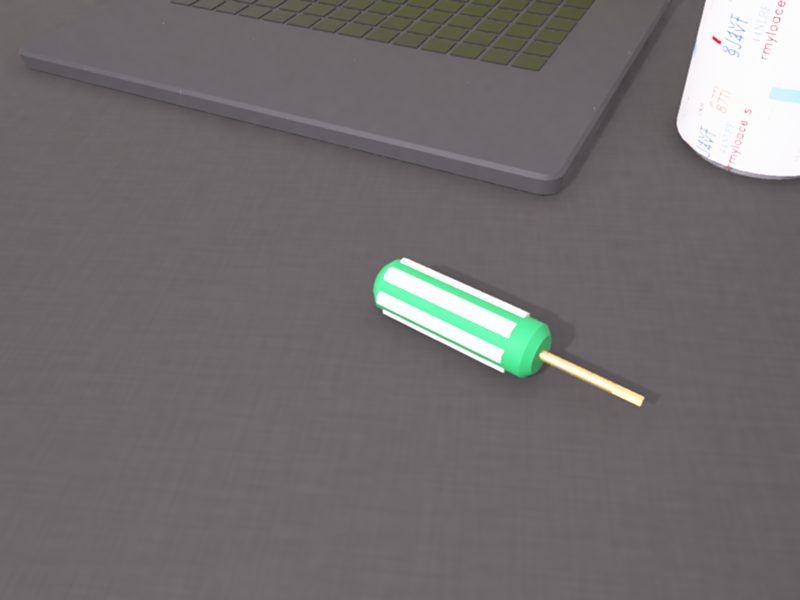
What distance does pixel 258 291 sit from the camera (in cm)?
30.9

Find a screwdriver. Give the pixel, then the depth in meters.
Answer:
(475,323), 0.264 meters

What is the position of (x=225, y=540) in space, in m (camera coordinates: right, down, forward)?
(-0.053, 0.073, 0.226)

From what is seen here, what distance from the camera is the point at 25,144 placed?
402 mm

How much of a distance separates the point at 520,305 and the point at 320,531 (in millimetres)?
122

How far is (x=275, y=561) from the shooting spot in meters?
0.221

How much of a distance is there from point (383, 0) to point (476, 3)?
6.2 cm

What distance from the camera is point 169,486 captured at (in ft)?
0.790

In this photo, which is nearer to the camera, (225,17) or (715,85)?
(715,85)

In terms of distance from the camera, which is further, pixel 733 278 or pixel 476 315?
pixel 733 278

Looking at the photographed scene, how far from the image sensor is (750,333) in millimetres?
282

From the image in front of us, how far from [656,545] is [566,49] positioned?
1.019 feet

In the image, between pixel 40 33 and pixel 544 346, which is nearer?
pixel 544 346

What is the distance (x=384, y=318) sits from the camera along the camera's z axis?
295mm

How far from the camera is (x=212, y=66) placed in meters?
0.437

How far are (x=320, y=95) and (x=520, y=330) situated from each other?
0.691ft

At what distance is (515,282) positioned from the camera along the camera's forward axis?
0.308 m

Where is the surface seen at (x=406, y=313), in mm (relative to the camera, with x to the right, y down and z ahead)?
(2, 5, 278)
